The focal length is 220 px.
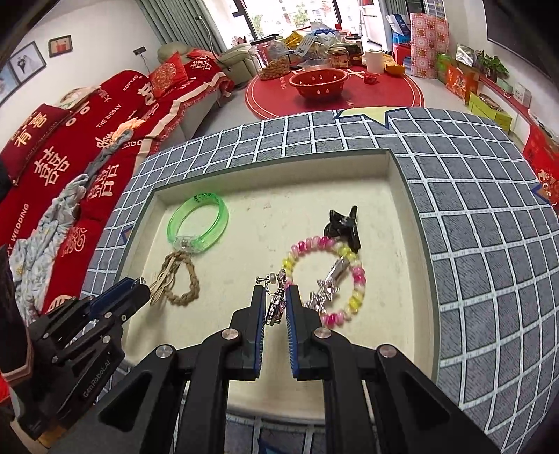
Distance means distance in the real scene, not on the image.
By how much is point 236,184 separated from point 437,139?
0.884 feet

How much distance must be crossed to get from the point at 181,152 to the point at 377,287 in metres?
0.389

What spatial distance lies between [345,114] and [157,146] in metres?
1.033

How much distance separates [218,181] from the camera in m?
0.230

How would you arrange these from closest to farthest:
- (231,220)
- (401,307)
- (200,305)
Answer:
(401,307), (200,305), (231,220)

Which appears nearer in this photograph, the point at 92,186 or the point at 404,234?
the point at 404,234

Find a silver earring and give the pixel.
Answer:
[276, 297]

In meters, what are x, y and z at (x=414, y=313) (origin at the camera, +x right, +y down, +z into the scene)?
(0.103, 0.054, 0.125)

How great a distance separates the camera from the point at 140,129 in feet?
3.143

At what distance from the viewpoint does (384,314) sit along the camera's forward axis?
13.4 centimetres

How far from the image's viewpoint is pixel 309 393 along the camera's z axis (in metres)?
0.120

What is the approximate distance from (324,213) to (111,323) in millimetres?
199

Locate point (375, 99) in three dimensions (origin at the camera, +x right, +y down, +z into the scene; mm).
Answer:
(299, -410, 482)

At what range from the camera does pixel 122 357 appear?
9.9cm

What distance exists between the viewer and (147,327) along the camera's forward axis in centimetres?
18.5

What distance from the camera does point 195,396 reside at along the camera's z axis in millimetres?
44

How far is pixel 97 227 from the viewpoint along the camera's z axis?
2.154 ft

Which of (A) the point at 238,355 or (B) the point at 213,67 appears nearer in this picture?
(A) the point at 238,355
